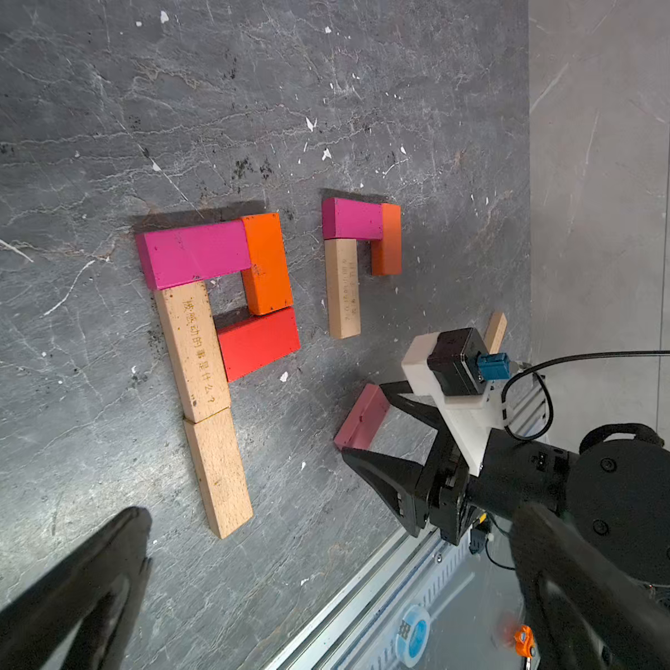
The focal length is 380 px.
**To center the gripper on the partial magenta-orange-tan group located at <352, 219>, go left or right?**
right

